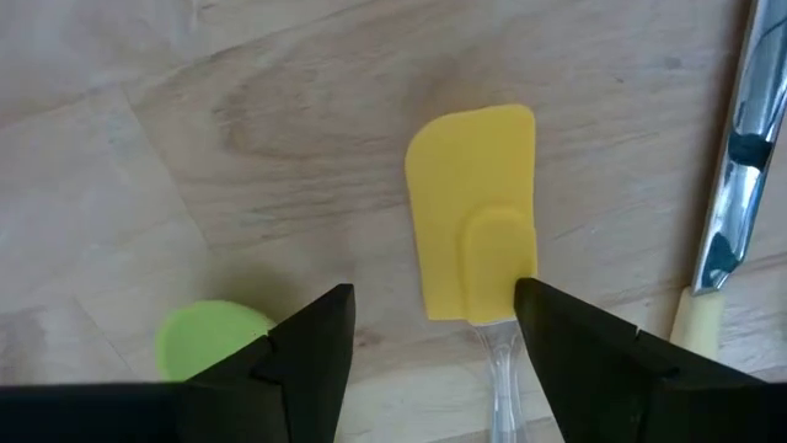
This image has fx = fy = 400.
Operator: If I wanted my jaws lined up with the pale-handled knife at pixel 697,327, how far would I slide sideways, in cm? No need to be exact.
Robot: right by 7
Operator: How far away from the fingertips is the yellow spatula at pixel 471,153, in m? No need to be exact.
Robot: 0.05
